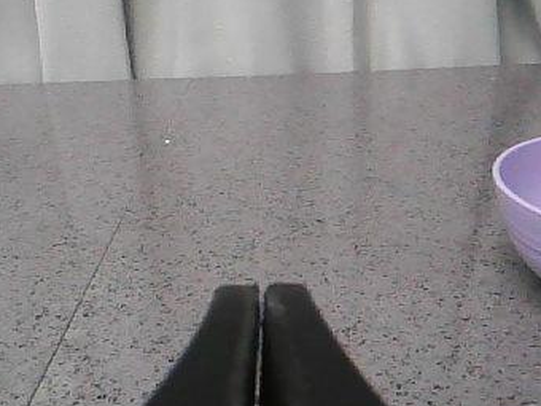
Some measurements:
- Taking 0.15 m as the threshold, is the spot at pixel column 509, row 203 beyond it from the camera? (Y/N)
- Y
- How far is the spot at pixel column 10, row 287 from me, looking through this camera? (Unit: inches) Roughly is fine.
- roughly 17 in
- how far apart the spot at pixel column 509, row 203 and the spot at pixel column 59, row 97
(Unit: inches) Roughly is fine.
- roughly 21 in
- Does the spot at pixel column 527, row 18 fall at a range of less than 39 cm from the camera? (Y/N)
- N
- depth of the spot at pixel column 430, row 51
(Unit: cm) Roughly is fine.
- roughly 82 cm
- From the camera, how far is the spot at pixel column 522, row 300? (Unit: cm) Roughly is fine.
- roughly 39 cm
